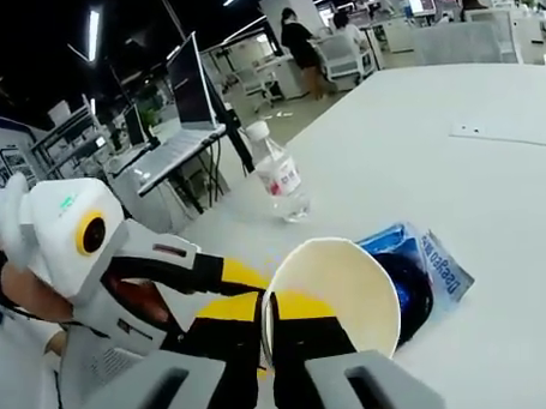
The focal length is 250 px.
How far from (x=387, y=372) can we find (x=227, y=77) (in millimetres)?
5667

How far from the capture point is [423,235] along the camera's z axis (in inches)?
11.40

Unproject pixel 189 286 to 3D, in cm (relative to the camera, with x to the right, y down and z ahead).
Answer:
(-6.2, 6.3, 17.7)

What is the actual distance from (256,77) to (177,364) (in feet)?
15.405

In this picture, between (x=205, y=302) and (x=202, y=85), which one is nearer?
(x=205, y=302)

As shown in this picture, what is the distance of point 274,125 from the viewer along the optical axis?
3360 millimetres

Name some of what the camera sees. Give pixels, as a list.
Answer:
- clear bottle [277,176]
- flat white strip [511,134]

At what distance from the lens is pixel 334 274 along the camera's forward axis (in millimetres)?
130

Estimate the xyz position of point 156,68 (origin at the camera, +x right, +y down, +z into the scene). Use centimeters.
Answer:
(-247.4, -285.2, 440.8)

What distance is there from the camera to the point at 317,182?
0.495 m

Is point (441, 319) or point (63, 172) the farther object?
point (63, 172)

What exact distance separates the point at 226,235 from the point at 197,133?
12.11 inches

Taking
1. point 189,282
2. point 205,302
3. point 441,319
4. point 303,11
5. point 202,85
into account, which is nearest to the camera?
point 189,282

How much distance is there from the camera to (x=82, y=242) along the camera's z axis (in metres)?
0.102

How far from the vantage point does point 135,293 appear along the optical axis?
180mm

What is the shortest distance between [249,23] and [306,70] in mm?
2872

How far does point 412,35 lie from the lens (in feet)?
2.722

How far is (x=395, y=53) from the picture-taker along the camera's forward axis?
13.938ft
